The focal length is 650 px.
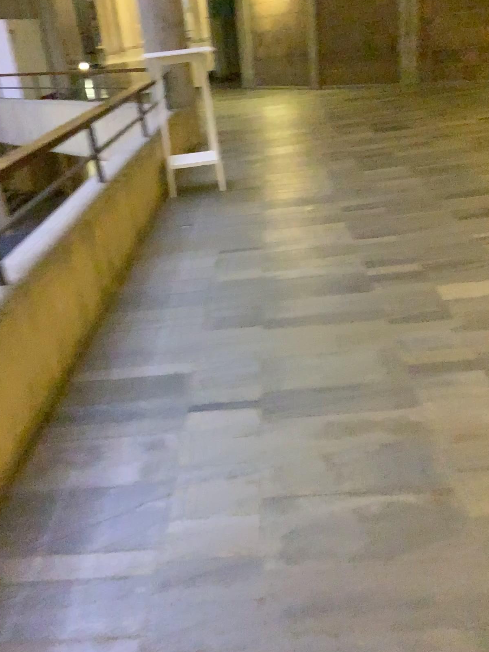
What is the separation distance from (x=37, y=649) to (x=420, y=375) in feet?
5.66

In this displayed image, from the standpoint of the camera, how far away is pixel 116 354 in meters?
3.13

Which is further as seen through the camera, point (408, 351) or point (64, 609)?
point (408, 351)

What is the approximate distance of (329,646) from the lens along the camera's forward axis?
5.14ft

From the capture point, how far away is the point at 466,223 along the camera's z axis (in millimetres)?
4350

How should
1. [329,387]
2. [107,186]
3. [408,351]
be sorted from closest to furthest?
[329,387] < [408,351] < [107,186]

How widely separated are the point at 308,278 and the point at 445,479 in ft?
6.17

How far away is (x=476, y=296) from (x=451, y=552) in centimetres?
177

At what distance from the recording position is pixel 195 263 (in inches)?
166

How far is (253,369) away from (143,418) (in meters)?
0.54

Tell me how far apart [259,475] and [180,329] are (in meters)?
1.28

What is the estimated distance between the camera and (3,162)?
2.53m

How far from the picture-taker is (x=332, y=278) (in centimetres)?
372

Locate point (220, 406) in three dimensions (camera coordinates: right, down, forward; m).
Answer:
(-0.10, 0.32, 2.62)

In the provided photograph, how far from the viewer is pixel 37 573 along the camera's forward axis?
1.88m

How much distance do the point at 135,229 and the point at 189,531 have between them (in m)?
2.91

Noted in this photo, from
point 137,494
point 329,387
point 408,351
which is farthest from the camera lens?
point 408,351

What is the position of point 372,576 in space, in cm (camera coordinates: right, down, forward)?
(35, 68, 175)

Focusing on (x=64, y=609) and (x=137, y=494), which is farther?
(x=137, y=494)

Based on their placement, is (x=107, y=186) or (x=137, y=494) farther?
(x=107, y=186)

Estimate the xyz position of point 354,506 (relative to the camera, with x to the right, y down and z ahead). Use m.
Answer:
(0.34, 0.56, 2.01)

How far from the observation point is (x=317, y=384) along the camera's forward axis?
2676 millimetres

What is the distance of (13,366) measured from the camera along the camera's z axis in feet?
8.00
